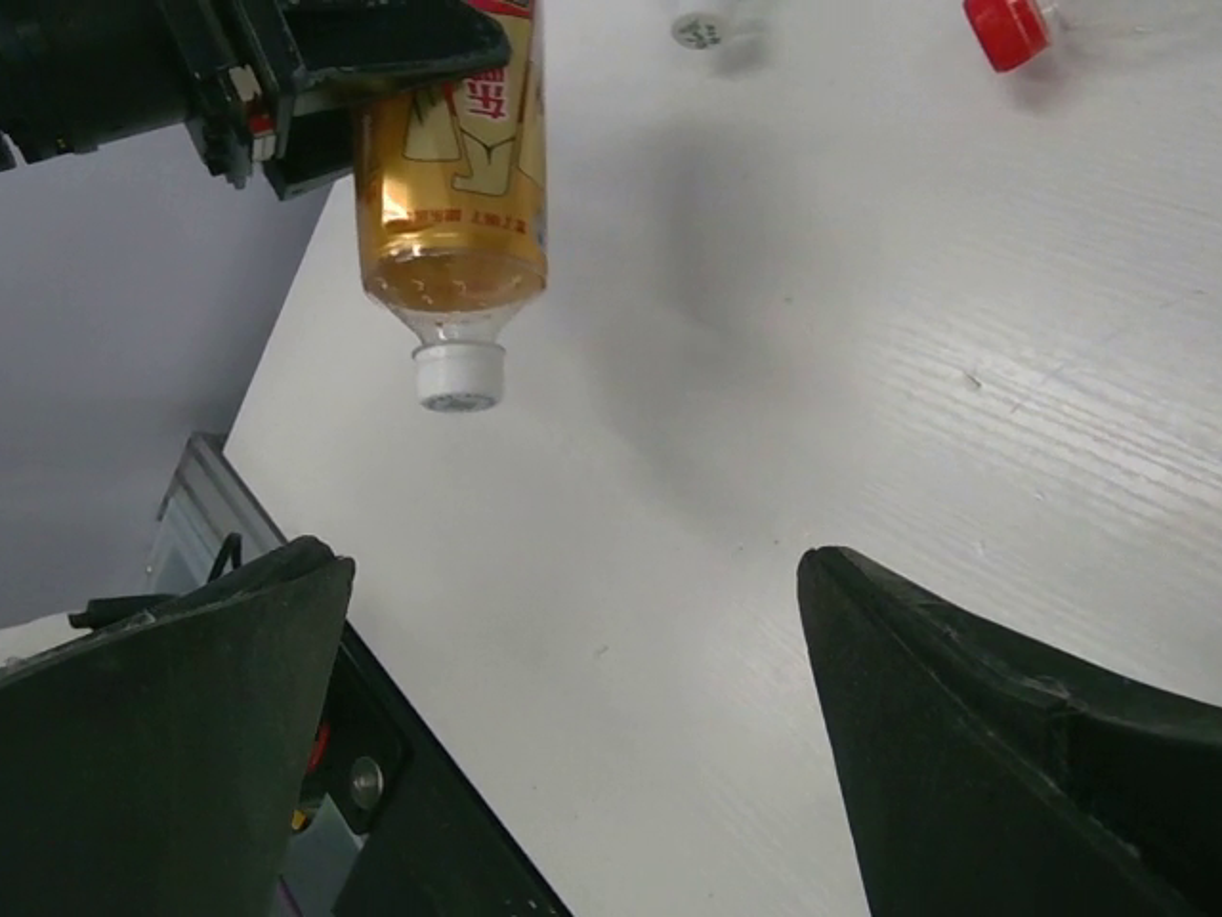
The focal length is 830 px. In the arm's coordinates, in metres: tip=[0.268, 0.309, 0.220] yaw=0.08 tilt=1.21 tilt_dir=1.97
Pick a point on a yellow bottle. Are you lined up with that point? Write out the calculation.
Yellow bottle: pixel (451, 138)
Where the gripper would land, going straight down: (940, 600)
Offset right in the image ≈ -0.085 m
Offset up in the image ≈ 0.140 m
Image right, in the arm's axes = (cos(yaw), sin(yaw)) = (cos(0.08), sin(0.08)) = (0.997, 0.080)
Image up, in the arm's axes = (-sin(yaw), cos(yaw)) = (-0.080, 0.997)
Move = offset right × image right + offset up × image up = -0.085 × (0.997, 0.080) + 0.140 × (-0.080, 0.997) = (-0.096, 0.133) m
New position = tip + move = (0.268, 0.309) + (-0.096, 0.133) = (0.172, 0.442) m
Length of the move = √((-0.096)² + 0.133²) = 0.164 m
Lined up (within 0.02 m)? 0.164 ≥ 0.02, so no
